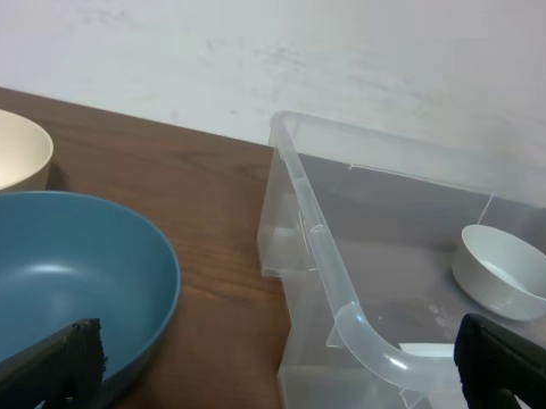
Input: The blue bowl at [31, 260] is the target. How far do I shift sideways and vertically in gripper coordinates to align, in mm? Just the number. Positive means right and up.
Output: (-180, -86)
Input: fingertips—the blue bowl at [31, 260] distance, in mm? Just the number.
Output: 255
